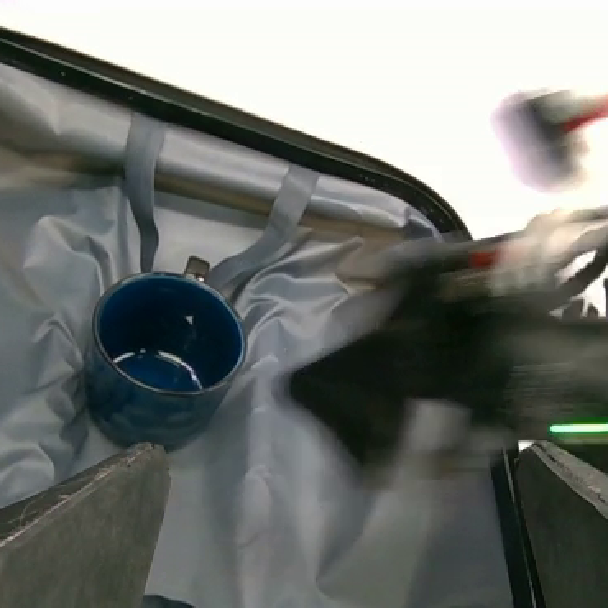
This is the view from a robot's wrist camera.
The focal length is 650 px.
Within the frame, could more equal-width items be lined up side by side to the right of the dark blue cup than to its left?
yes

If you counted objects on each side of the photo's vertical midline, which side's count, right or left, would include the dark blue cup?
left

